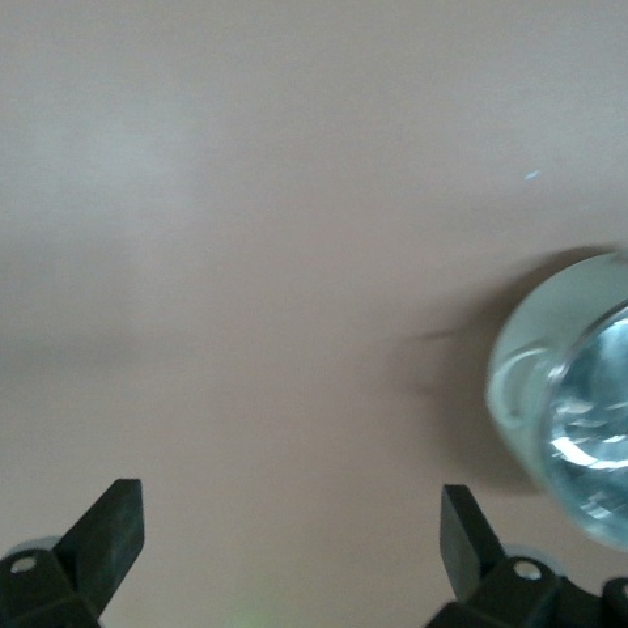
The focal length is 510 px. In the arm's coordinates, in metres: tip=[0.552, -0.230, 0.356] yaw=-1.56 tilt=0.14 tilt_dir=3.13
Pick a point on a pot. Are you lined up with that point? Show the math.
Pot: pixel (517, 394)
Where the gripper would land: (315, 299)
Offset right in the picture ~ 0.172 m
Offset up in the picture ~ -0.065 m
Picture right, in the arm's axes = (cos(yaw), sin(yaw)) = (cos(-1.56), sin(-1.56)) = (0.011, -1.000)
Picture up, in the arm's axes = (-sin(yaw), cos(yaw)) = (1.000, 0.011)
Move = offset right * picture right + offset up * picture up = 0.172 * (0.011, -1.000) + (-0.065) * (1.000, 0.011) = (-0.063, -0.173) m
New position = tip + move = (0.552, -0.230) + (-0.063, -0.173) = (0.489, -0.403) m
Distance to move = sqrt((-0.063)**2 + (-0.173)**2) = 0.184 m
Lined up (within 0.02 m)? 0.184 >= 0.02, so no
